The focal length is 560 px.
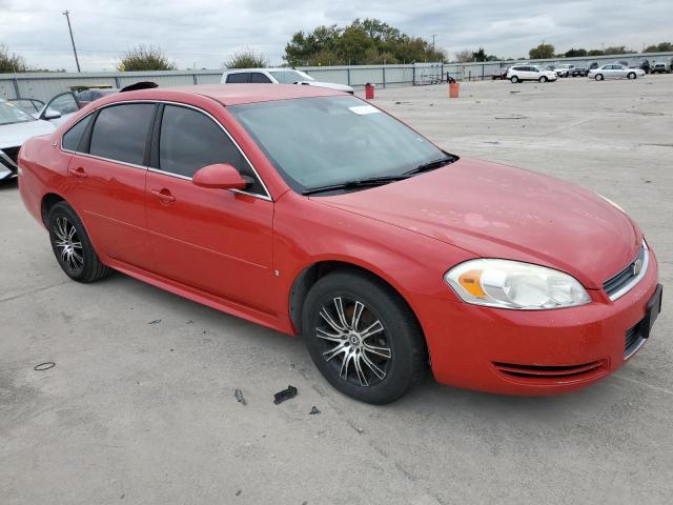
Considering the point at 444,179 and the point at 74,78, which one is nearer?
the point at 444,179

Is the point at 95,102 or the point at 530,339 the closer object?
the point at 530,339

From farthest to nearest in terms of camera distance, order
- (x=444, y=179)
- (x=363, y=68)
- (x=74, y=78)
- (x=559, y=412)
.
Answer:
1. (x=363, y=68)
2. (x=74, y=78)
3. (x=444, y=179)
4. (x=559, y=412)

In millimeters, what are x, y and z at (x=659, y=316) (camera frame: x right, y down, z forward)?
(2173, 428, 3766)

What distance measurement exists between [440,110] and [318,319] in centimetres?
2101

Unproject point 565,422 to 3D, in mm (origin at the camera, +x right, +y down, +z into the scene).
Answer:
(1114, 827, 2729)

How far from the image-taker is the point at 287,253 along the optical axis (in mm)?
3008

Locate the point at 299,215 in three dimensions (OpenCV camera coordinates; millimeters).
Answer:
(-197, -197, 2959)

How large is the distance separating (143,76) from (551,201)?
34216 millimetres

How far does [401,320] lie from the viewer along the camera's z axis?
2.62 metres

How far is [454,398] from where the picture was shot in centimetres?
297

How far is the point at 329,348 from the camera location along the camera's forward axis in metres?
3.04

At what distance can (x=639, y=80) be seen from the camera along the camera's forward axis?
139 ft

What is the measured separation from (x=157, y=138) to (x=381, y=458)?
2532 mm

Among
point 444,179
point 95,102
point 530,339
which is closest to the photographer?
point 530,339

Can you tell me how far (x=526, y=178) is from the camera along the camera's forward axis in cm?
360

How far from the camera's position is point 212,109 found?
3.45m

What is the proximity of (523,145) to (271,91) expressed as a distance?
8.90 meters

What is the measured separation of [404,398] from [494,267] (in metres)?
0.95

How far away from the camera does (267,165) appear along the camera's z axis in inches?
124

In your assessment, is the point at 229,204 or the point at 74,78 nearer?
the point at 229,204

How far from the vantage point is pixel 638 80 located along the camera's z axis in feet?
139

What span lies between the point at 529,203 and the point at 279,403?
1.73 metres
